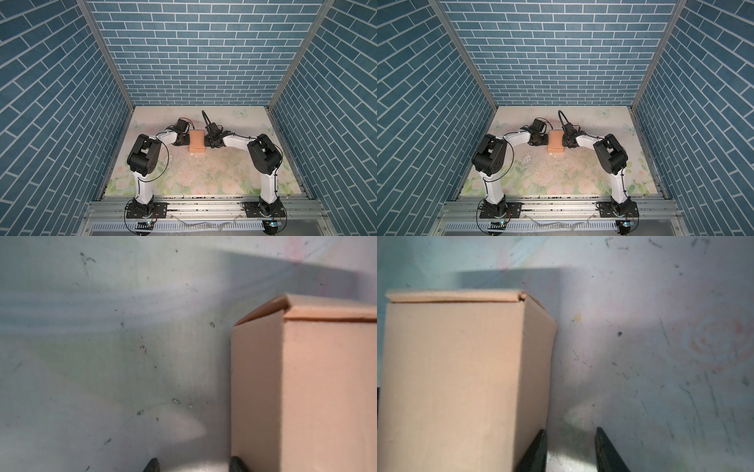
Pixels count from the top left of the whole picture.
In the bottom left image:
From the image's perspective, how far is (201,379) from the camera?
99 mm

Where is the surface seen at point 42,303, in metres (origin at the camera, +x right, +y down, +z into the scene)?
(-0.073, -0.023, 0.086)

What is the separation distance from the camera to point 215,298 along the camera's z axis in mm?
102

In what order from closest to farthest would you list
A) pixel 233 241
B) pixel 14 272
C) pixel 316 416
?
pixel 316 416 → pixel 14 272 → pixel 233 241

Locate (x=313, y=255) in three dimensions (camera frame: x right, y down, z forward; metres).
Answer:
(0.086, -0.062, 0.116)

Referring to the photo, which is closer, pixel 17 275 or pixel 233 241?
pixel 17 275

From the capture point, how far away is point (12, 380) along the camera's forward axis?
0.082 m

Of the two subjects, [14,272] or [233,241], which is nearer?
[14,272]

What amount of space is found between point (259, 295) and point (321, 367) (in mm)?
59

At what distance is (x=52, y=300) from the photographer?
0.285ft

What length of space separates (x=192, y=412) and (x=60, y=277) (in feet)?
0.317

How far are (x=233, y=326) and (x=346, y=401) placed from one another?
2.46 inches

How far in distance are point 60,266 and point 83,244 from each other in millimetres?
15

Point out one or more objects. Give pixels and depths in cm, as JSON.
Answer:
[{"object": "paper box", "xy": [343, 400], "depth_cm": 6.6}]

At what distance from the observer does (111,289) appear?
0.301 ft

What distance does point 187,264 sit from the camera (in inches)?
3.91

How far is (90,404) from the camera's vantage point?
8.8 cm

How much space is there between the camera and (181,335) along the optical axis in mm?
98
